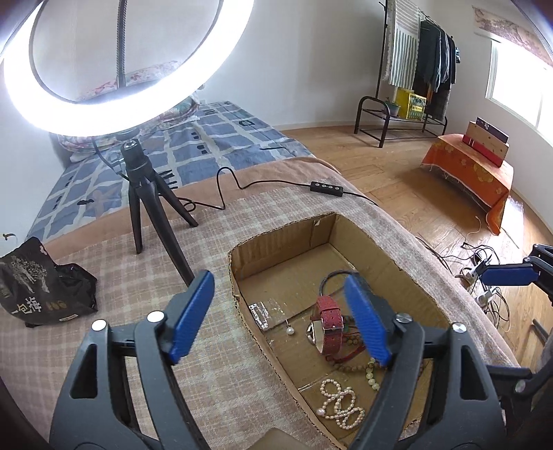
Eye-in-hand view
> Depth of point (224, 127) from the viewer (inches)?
Roughly 31.9 inches from the viewpoint.
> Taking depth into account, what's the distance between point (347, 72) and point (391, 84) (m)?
Close to 0.430 metres.
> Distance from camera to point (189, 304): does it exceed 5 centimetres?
yes
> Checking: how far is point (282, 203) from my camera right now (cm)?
Estimated at 40.0 centimetres.
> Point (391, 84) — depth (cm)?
131.4 centimetres.
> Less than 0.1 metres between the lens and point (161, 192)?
no
